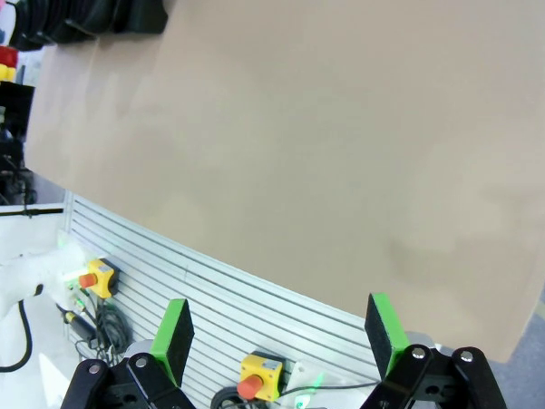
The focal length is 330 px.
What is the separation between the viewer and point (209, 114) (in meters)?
0.49

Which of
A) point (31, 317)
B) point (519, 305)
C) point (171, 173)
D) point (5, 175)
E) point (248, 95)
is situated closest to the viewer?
point (519, 305)

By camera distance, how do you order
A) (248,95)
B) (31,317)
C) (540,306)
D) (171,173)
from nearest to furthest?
(248,95) < (171,173) < (31,317) < (540,306)

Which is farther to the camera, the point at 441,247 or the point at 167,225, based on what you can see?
the point at 167,225

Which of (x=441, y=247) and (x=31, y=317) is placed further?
(x=31, y=317)

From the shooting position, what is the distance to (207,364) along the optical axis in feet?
2.28

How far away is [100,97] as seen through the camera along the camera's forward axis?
603 millimetres

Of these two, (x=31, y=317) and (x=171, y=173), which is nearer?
(x=171, y=173)

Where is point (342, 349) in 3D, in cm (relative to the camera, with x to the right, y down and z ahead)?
(12.9, 26.7, 55.9)

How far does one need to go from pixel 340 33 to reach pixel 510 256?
36.2 centimetres

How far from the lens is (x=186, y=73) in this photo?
505mm

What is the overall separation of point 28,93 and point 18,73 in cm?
134.0

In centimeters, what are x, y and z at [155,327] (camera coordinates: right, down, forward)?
(-29.5, 30.9, 75.7)

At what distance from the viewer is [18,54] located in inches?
52.31

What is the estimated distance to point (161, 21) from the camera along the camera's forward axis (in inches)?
19.99

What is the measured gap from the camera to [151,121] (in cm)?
54.1

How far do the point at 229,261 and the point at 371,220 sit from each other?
8.54 inches

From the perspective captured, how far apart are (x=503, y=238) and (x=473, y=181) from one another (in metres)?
0.08

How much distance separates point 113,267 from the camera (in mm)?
805

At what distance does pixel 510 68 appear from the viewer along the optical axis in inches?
12.19

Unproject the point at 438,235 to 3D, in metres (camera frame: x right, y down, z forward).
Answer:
(0.202, 0.037, 0.366)

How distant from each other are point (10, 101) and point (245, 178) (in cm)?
182.8

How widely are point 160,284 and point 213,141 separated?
1.363ft
